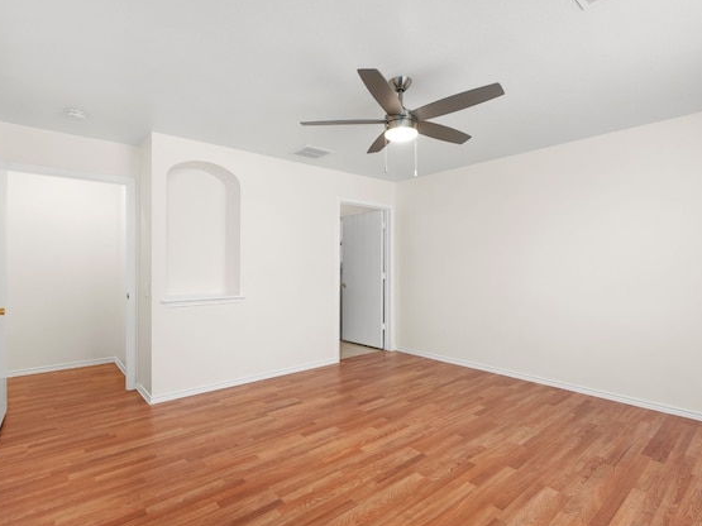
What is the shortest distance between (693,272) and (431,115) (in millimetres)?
2658

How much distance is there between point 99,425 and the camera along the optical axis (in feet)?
10.4

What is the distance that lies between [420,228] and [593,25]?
352 centimetres

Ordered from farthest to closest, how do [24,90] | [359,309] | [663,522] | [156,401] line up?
[359,309] → [156,401] → [24,90] → [663,522]

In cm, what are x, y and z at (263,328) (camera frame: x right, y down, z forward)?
(-98, 74, 442)

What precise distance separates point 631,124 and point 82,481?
4927mm

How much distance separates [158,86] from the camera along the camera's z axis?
2.74 metres

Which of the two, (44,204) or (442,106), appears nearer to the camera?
(442,106)

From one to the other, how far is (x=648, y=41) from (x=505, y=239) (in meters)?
2.55

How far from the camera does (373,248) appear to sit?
583cm

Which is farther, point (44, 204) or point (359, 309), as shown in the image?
point (359, 309)

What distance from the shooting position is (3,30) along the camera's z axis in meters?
2.11

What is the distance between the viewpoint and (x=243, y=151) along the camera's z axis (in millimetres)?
4244

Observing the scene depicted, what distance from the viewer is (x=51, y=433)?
120 inches

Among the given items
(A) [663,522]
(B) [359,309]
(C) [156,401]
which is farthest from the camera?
(B) [359,309]

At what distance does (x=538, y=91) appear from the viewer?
2717mm

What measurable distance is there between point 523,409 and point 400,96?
9.30 feet

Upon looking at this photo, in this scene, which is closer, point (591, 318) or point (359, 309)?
point (591, 318)

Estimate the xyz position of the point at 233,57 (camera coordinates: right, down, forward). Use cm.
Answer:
(-70, -123, 235)

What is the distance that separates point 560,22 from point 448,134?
93 centimetres

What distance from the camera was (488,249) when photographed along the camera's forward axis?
15.1 feet

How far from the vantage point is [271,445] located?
276cm

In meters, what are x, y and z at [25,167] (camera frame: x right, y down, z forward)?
(-2.82, -0.83, 3.48)
